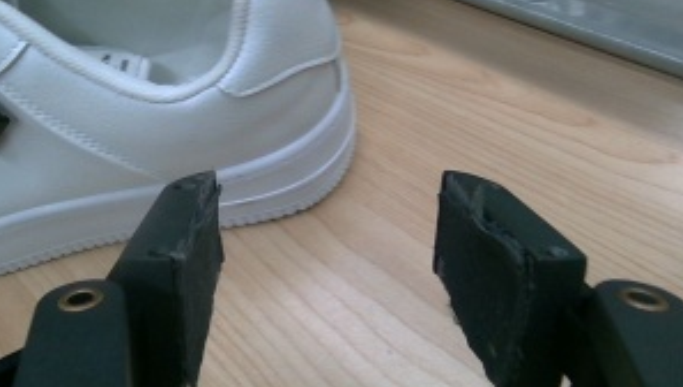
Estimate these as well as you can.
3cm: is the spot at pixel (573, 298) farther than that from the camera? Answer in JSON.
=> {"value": true}
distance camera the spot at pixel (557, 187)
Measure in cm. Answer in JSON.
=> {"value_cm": 21.1}
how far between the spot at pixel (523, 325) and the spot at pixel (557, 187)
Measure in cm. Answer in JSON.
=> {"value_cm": 14.9}
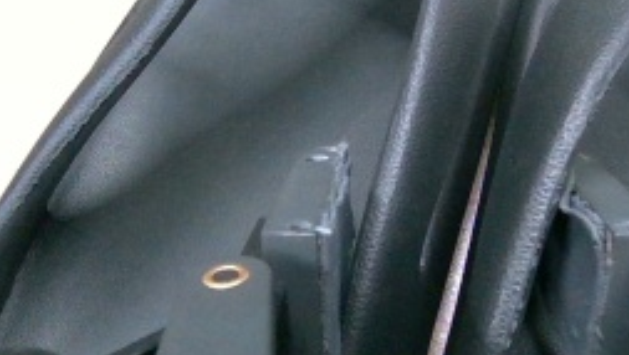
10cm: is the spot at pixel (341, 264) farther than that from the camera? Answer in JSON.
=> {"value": false}
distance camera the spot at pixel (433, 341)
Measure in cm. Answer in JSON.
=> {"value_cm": 8.6}
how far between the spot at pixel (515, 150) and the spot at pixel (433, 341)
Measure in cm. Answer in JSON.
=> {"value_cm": 3.3}
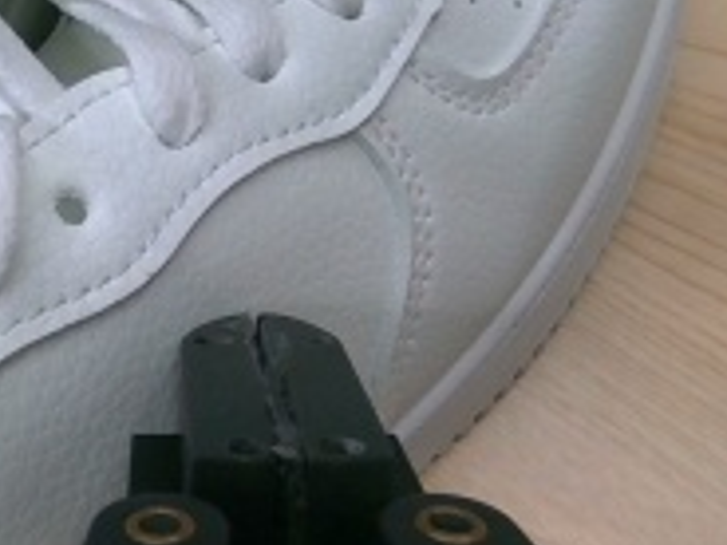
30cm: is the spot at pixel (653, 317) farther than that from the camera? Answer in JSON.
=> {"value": false}
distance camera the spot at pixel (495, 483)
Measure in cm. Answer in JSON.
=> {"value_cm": 15.8}
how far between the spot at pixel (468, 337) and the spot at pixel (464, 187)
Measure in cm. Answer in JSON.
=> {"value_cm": 2.4}
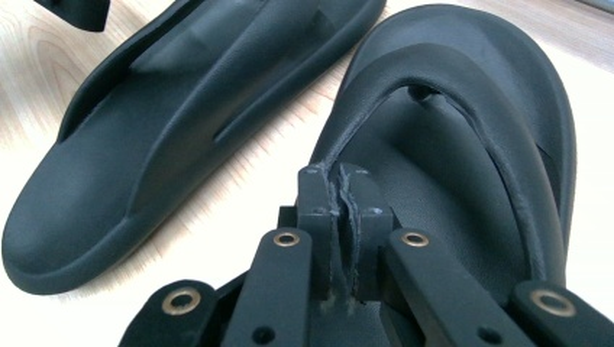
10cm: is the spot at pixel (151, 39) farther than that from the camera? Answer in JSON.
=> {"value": true}
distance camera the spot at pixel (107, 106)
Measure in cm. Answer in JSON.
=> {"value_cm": 19.6}
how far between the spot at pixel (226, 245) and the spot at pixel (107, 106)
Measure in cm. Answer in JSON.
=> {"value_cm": 11.7}
